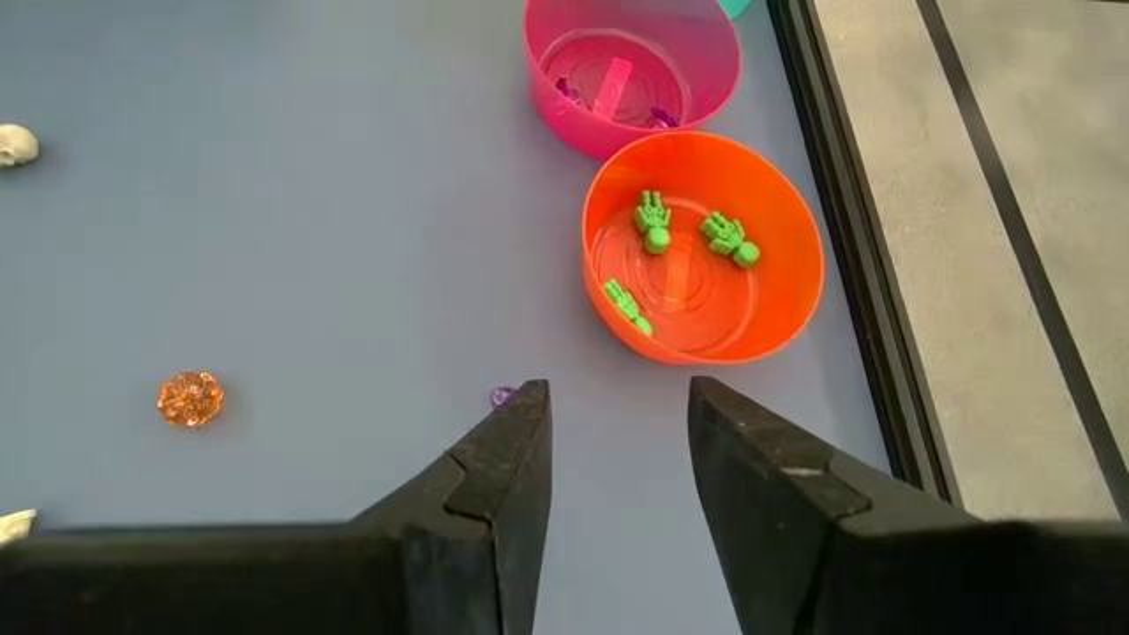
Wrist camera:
Operator: what is distance of the orange bowl located at column 704, row 251 to the camera
Robot: ~31.1 cm
Operator: the orange bowl located at column 704, row 251 how wide
Robot: ~11.5 cm
